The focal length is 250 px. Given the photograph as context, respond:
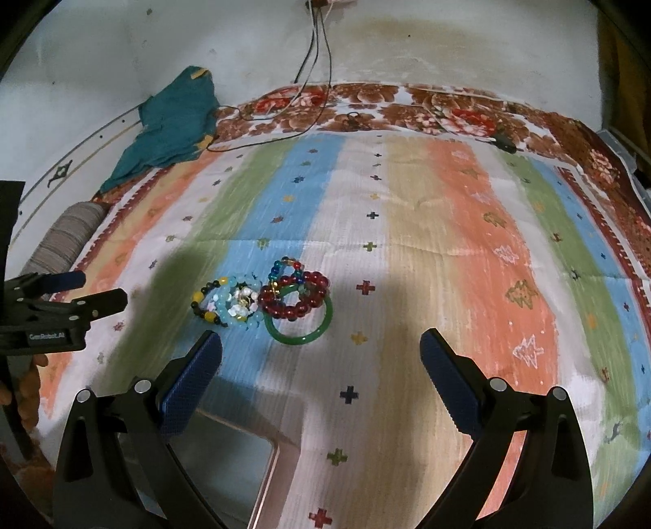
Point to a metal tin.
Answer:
(228,463)

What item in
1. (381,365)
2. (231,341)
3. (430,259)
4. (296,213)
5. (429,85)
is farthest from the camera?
(429,85)

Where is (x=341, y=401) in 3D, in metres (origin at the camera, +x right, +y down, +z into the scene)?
(0.014, 0.115, 0.191)

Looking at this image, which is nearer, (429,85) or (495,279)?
(495,279)

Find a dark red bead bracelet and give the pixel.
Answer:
(293, 310)

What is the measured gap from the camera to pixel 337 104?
0.696 metres

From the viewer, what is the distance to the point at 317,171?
451 millimetres

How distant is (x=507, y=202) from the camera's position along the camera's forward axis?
0.337m

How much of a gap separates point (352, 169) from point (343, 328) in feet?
1.031

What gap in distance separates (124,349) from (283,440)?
23.8 centimetres

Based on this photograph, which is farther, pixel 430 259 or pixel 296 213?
pixel 296 213

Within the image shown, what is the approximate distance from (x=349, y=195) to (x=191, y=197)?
336 mm

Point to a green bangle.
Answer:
[300, 339]

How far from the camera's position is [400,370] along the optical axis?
201mm

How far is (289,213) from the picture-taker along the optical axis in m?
0.374

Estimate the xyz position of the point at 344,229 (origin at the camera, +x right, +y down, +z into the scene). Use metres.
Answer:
(0.026, -0.048, 0.329)

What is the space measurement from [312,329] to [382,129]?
558mm

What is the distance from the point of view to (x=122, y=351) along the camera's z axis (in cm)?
23.3

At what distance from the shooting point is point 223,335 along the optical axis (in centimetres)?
25.0

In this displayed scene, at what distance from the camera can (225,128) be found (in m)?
0.728
